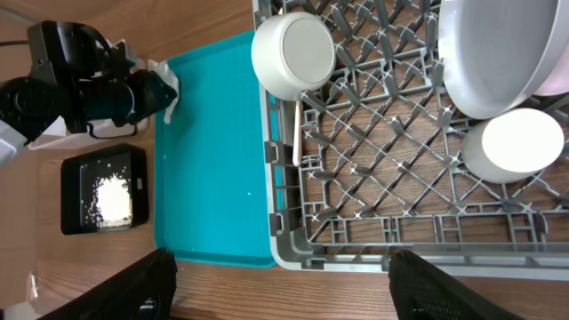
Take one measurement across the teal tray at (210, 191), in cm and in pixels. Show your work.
Physical size ≈ 41.5 cm
Edges: (196, 49), (215, 263)
Size in the image = √((215 − 196)² + (263 − 49)²) = 215 px
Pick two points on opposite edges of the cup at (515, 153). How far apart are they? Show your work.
Physical size ≈ 5.9 cm
Edges: (500, 116), (526, 177)
Size in the image = √((526 − 500)² + (177 − 116)²) = 66 px
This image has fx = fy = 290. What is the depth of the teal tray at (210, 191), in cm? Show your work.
Depth = focal length × physical size / size in the image = 290 × 41.5 / 215 = 56.0 cm
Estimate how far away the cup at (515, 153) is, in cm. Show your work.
Depth = focal length × physical size / size in the image = 290 × 5.9 / 66 = 25.9 cm
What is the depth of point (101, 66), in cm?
40.3
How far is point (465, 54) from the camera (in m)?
0.320
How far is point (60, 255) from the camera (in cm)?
76.9
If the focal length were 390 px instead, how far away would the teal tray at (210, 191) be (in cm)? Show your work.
Depth = focal length × physical size / size in the image = 390 × 41.5 / 215 = 75.3 cm
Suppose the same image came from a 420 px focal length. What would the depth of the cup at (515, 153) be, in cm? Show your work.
Depth = focal length × physical size / size in the image = 420 × 5.9 / 66 = 37.5 cm
